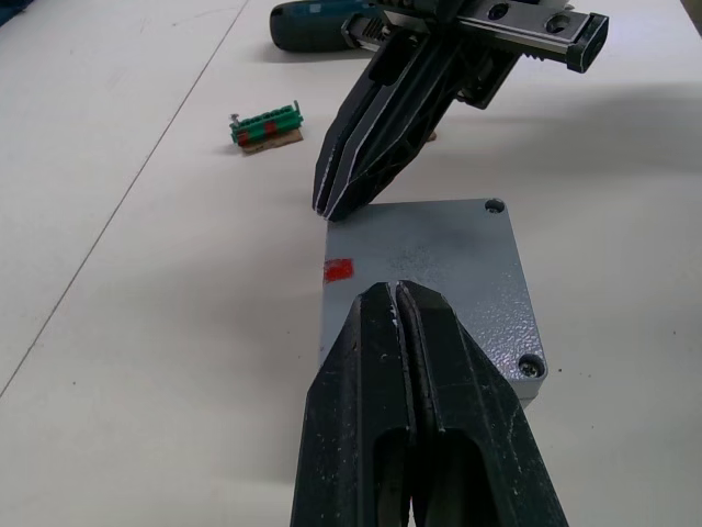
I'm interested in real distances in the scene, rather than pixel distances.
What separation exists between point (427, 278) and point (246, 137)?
7.84 inches

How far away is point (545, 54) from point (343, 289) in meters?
0.096

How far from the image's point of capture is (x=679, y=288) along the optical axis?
0.200m

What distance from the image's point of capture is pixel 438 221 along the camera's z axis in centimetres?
15.4

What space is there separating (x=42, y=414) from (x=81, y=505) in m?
0.055

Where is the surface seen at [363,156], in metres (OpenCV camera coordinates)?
(0.004, -0.037, 0.153)

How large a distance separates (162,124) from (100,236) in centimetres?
11.1

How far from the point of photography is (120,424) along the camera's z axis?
20.0 centimetres

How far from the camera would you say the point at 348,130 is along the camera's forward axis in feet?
0.522

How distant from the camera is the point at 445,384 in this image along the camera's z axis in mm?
62

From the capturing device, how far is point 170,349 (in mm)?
218

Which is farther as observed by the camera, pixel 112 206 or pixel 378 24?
pixel 112 206

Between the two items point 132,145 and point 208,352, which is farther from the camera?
point 132,145

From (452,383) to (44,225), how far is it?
32.1cm

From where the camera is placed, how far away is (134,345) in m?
0.224

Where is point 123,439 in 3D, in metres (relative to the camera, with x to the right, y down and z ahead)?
(-0.105, 0.082, 0.195)

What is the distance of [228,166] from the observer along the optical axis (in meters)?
0.294

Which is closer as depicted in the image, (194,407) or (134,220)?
(194,407)

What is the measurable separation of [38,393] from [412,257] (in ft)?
0.673

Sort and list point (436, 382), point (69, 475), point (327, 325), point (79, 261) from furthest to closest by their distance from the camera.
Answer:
point (79, 261), point (69, 475), point (327, 325), point (436, 382)

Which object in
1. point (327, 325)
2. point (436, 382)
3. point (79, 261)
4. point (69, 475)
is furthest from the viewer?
point (79, 261)

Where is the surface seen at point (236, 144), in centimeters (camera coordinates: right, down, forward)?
(-8.2, -8.4, 30.6)

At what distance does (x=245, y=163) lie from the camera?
293mm
